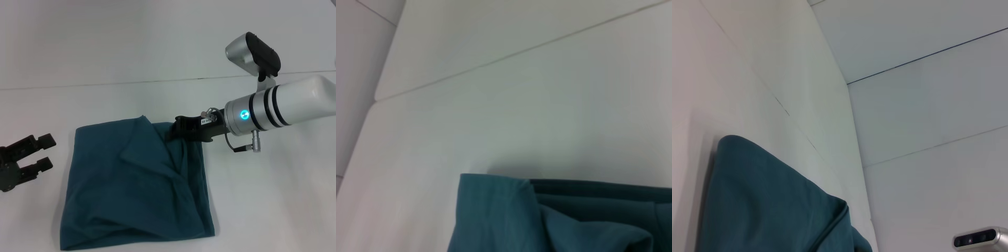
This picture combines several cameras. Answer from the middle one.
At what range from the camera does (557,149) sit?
313mm

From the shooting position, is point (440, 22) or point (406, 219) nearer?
point (406, 219)

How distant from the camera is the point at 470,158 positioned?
0.403 metres

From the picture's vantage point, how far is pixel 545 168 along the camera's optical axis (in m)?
0.314

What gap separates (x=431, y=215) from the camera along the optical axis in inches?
16.46

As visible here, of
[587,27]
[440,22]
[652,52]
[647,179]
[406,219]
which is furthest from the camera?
[440,22]

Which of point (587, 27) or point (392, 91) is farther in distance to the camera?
point (392, 91)

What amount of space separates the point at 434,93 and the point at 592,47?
29.7 cm

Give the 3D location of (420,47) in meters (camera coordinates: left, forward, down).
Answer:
(0.175, 0.650, -0.163)

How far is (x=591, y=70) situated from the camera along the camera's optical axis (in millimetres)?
321

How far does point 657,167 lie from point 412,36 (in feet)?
2.003

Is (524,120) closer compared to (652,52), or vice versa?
(652,52)

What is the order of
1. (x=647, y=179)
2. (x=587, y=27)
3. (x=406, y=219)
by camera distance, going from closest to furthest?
(x=647, y=179) → (x=587, y=27) → (x=406, y=219)

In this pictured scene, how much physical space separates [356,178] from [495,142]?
0.384m

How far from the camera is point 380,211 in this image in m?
0.516

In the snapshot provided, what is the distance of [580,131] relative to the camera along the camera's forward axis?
0.302m

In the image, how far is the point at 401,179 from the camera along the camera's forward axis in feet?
1.662

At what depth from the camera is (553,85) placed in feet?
1.143

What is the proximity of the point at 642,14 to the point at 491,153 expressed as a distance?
8.40 inches

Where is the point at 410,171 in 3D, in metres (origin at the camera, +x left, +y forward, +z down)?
(0.151, 0.498, 0.070)

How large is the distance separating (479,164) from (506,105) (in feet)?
0.261

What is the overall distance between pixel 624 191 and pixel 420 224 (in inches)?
11.30

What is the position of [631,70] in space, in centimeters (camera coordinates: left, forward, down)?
(-11.2, 28.9, -5.1)
